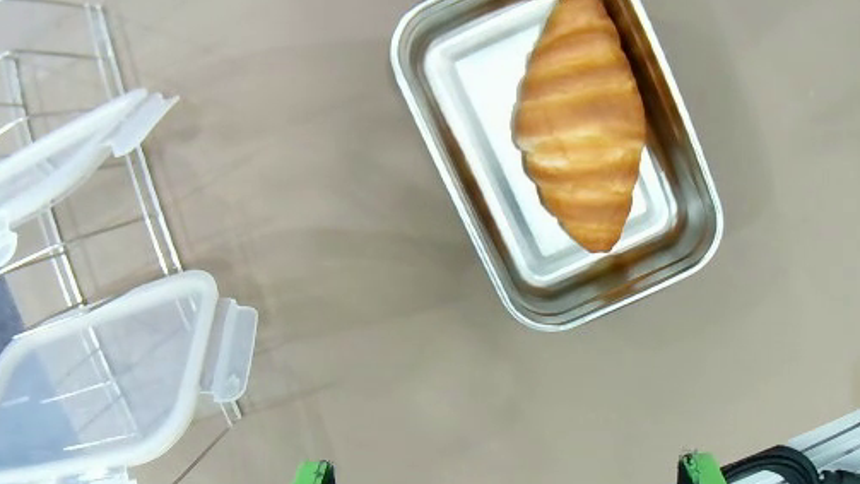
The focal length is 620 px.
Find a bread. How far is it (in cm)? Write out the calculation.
Pixel: (580, 123)
Opposite edges: (517, 107), (645, 131)
Span in the image = √((645 - 517)² + (131 - 107)²) = 130 px
Actual span ≈ 6.9 cm
Distance = focal length · actual span / span in the image = 620 · 6.9 / 130 = 32.9 cm
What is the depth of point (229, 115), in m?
0.35
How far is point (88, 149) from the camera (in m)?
0.23
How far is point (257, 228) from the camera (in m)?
0.37
